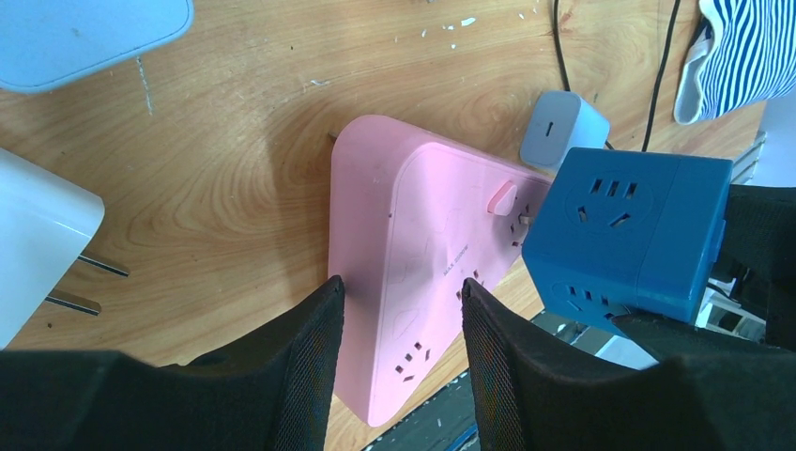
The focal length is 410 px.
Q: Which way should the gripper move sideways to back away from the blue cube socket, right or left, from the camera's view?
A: left
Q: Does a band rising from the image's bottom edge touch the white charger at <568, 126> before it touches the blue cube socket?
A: no
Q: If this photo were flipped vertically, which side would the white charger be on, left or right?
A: right
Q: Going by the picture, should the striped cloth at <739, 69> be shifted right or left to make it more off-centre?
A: right
